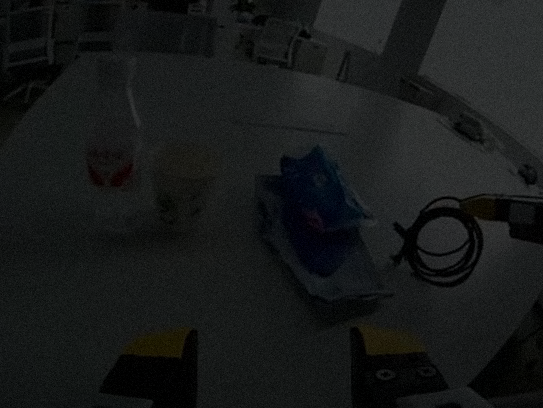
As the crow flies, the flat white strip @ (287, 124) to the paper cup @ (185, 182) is 0.417 m.
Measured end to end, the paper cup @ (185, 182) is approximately 0.095 m.
